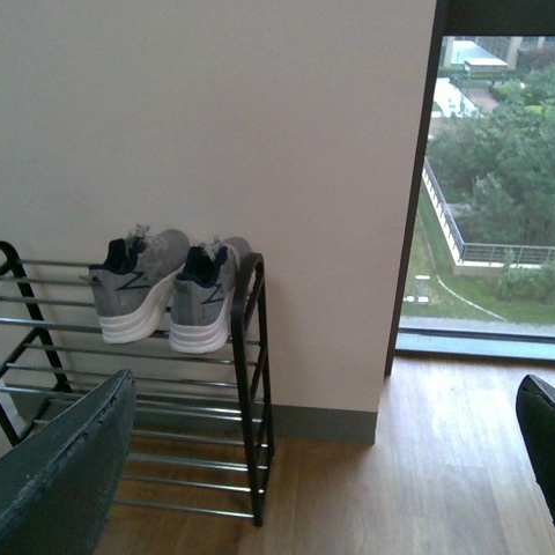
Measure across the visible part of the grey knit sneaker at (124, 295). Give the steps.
Physical size ≈ 15.4 cm
Endpoints: (106, 341), (148, 236)
Apparent size = √((148 - 106)² + (341 - 236)²) = 113 px
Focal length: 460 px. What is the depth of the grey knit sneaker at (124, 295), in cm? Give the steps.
Depth = focal length × physical size / apparent size = 460 × 15.4 / 113 = 62.7 cm
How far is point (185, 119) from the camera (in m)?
0.620
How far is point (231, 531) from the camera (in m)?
0.889
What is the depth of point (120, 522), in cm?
92.6
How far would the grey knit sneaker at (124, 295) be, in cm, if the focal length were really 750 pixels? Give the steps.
Depth = focal length × physical size / apparent size = 750 × 15.4 / 113 = 102.2 cm
